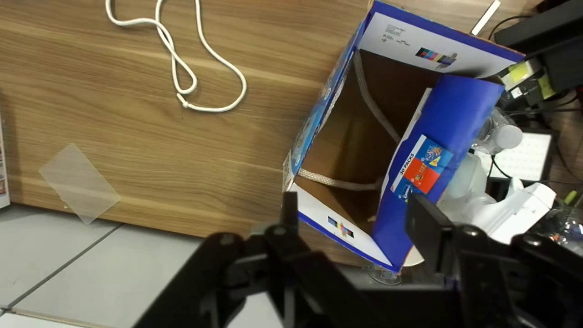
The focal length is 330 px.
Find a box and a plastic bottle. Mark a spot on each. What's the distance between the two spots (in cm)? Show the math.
Box: pixel (424, 60), depth ~ 37.5 cm
Plastic bottle: pixel (498, 137), depth ~ 39.3 cm
Difference across the image ~ 12.7 cm
Depth difference = 39.3 - 37.5 = 1.8 cm
Total distance = sqrt(difference across the image**2 + depth difference**2) = sqrt(12.7**2 + 1.8**2) = 12.8 cm
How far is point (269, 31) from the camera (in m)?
0.556
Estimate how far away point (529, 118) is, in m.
0.575
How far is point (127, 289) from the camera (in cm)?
49.9
